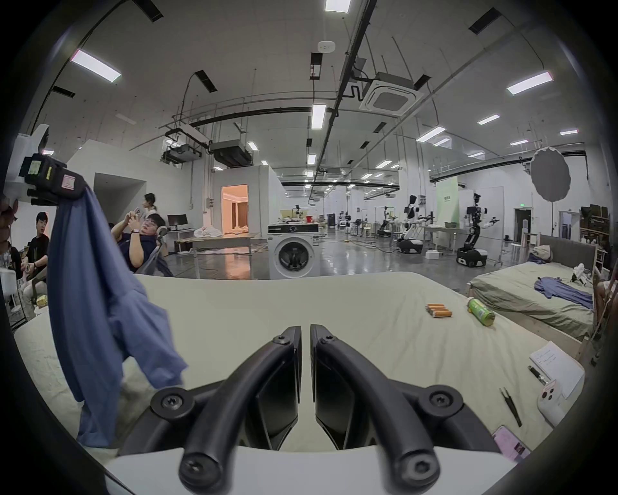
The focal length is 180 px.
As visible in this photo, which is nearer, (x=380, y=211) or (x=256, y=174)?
(x=256, y=174)

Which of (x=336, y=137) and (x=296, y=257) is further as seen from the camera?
(x=336, y=137)

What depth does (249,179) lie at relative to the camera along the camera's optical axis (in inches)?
258.72

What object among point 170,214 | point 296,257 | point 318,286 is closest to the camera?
point 318,286

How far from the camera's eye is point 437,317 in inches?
19.77

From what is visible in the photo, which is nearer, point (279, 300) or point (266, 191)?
point (279, 300)

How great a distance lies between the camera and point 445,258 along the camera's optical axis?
11.972 feet

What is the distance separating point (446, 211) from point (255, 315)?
5.627 m

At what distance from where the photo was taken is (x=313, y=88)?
4106mm

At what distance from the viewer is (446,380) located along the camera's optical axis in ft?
0.798

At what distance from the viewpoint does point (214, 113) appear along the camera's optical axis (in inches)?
191.55

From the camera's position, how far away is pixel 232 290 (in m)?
0.827

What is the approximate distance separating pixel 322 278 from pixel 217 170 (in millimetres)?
7385

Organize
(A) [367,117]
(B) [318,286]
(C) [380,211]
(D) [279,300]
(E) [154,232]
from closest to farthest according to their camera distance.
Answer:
(D) [279,300] → (B) [318,286] → (E) [154,232] → (A) [367,117] → (C) [380,211]

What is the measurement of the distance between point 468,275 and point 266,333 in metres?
3.436

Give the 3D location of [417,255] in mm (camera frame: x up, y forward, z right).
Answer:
(-191, 4203, 2815)

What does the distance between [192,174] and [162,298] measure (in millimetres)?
6925

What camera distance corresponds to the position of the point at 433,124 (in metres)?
5.446

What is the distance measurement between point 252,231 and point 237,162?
8.895 ft

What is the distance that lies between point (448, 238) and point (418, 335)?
5791 mm

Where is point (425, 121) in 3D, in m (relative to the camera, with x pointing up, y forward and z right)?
(5.313, 5.472, 4.881)

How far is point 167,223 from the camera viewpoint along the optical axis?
4816 millimetres

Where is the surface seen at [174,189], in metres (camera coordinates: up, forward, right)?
(2.069, 5.158, -4.763)
